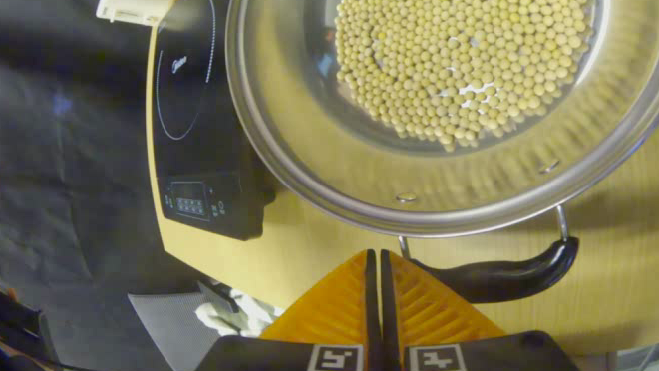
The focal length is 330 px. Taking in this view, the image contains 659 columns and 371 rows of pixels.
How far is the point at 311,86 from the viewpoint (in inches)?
9.34

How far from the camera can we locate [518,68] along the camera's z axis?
14.6 cm

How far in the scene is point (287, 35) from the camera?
0.232 metres

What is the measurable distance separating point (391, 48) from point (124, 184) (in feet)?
2.951

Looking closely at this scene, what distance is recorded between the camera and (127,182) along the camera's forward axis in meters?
0.814

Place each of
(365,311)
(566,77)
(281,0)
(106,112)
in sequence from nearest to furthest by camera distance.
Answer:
(365,311)
(566,77)
(281,0)
(106,112)

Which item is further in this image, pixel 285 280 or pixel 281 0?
pixel 285 280

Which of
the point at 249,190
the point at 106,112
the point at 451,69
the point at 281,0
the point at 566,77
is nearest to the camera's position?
the point at 566,77

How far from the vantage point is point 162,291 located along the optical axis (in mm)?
1025

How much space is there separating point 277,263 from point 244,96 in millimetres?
229

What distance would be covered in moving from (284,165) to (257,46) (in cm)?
11.0

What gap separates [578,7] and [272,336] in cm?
22.6

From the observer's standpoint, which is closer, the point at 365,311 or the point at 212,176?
the point at 365,311

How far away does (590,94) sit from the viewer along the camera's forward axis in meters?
0.115

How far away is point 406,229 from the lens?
146mm

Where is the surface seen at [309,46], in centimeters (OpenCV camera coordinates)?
(-1.9, -12.7, 23.8)

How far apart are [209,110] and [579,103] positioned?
1.002 ft

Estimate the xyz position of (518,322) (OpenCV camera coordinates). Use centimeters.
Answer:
(12.6, 11.9, 18.1)

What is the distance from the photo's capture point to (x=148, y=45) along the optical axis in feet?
2.075

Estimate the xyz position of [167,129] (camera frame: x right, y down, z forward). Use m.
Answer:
(-0.221, -0.075, 0.390)

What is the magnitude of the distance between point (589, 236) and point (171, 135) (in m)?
0.441

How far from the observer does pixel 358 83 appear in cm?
22.0

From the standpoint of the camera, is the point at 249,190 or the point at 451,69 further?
the point at 249,190
